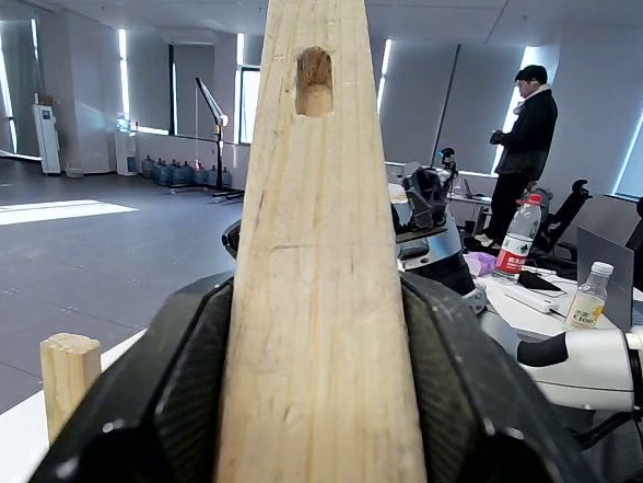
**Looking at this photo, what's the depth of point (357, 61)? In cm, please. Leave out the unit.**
11.6

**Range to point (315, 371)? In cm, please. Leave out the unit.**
6.9

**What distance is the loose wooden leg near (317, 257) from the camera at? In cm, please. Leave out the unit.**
8.4

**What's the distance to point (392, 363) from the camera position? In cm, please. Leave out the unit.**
6.9

